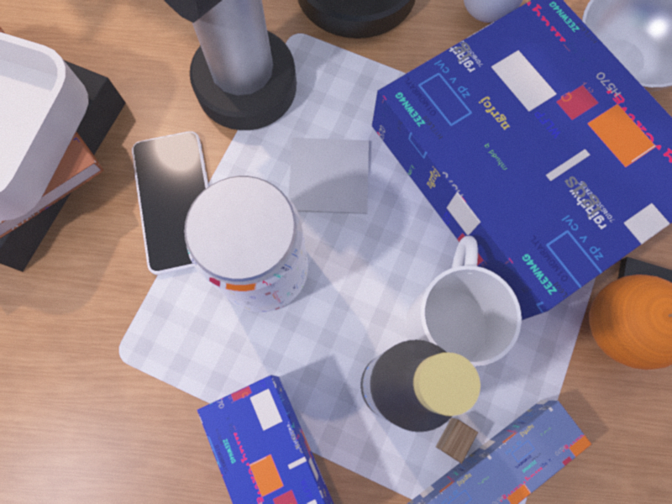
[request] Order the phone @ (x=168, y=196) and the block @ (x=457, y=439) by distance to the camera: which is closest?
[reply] The block
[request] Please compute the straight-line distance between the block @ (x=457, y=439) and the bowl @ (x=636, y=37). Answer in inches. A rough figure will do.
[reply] Around 19 in
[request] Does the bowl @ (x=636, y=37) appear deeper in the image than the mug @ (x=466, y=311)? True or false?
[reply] True
